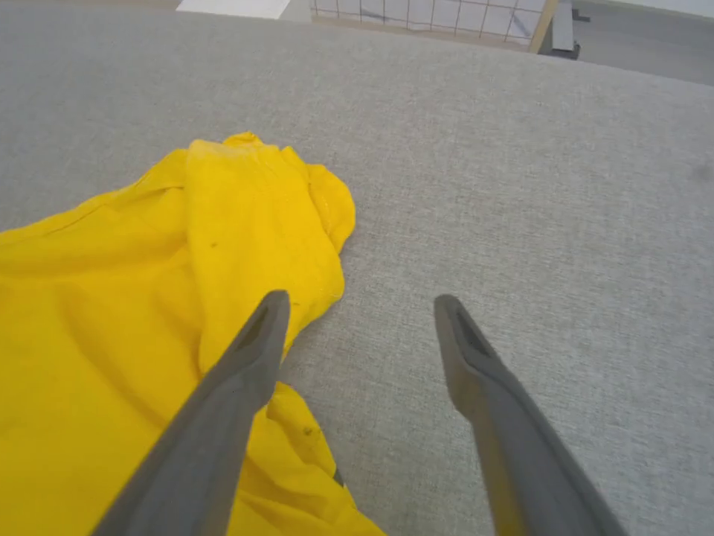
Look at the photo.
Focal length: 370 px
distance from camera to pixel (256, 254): 16.3 cm
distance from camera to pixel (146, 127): 24.3 cm
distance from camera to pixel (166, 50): 28.5 cm
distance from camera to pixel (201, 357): 15.0 cm
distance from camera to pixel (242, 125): 24.0 cm
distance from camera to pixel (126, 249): 17.9 cm
